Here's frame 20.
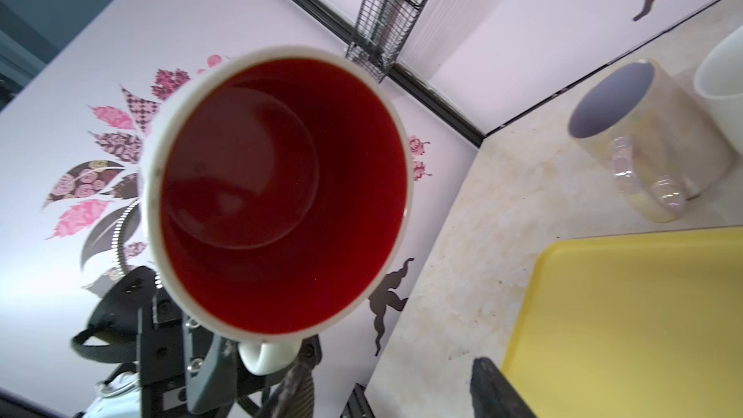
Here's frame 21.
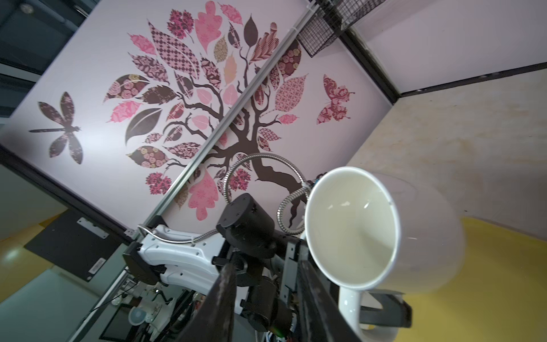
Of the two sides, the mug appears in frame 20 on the right.
